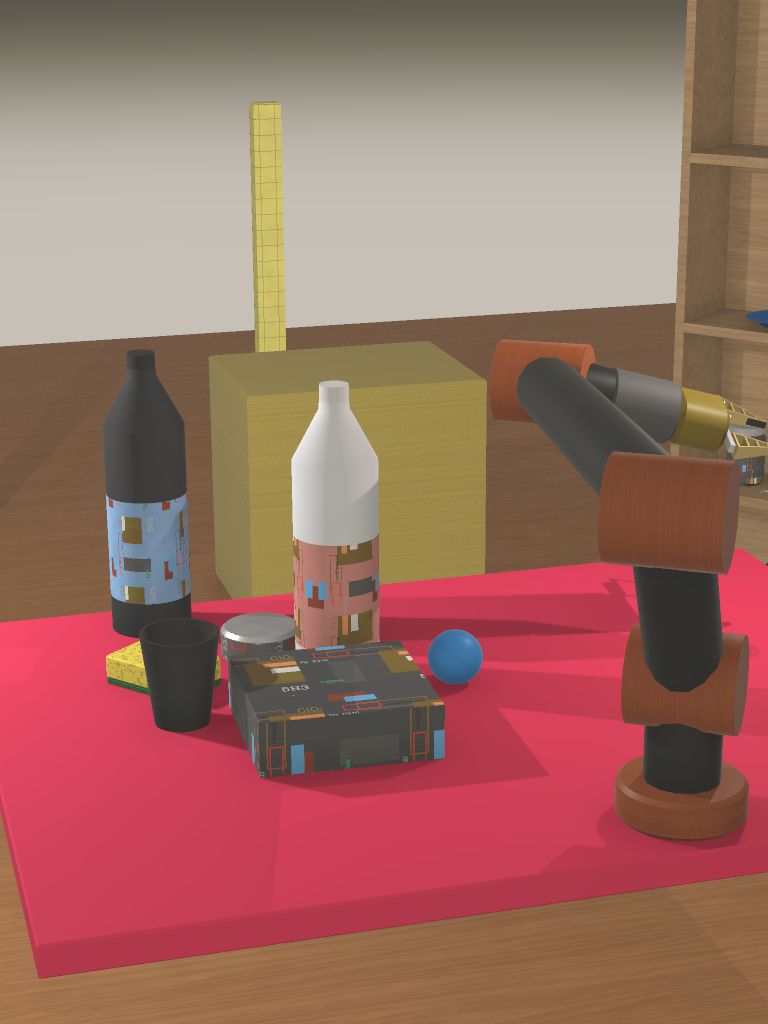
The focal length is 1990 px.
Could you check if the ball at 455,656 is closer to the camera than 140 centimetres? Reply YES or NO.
NO
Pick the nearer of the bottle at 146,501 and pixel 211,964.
bottle at 146,501
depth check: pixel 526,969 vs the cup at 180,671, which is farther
pixel 526,969
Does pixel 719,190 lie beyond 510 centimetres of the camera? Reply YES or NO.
NO
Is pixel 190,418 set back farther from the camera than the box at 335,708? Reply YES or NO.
YES
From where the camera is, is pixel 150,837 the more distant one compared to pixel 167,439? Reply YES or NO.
NO
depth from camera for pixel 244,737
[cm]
191
